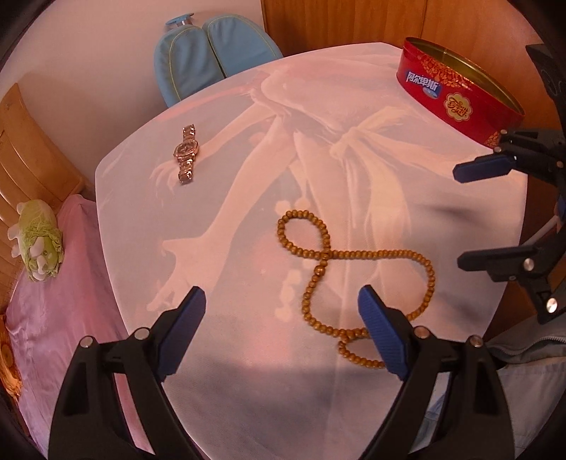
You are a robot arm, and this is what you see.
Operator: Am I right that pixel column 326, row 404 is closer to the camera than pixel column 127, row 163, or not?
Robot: yes
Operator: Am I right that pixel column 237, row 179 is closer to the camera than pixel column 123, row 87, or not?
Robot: yes
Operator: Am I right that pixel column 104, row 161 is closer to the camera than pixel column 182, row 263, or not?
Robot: no
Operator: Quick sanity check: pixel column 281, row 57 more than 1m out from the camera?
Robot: no
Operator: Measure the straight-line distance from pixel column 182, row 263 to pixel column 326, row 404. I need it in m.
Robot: 0.157m
